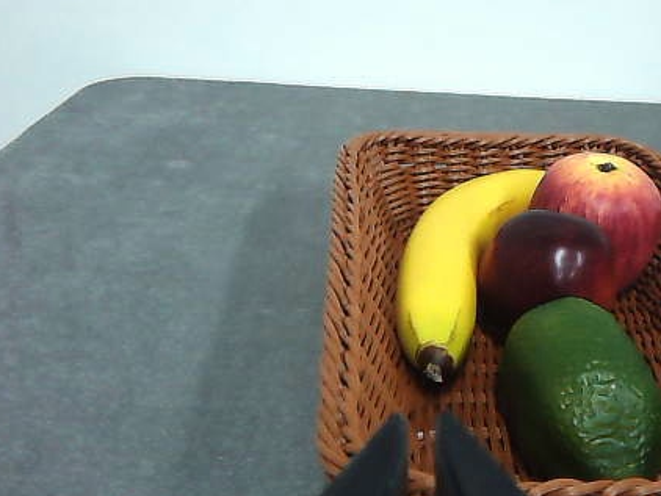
Question: Should I advise someone starting from the orange-red apple to search to the right in the image for the yellow banana?
Answer: No.

Question: If you rotated the image a full 360 degrees, which side of the orange-red apple would the yellow banana be on, left or right?
Answer: Left.

Question: Scanning the photo bottom row first and moving up, which gets encountered earlier, the orange-red apple or the dark green avocado?
Answer: The dark green avocado.

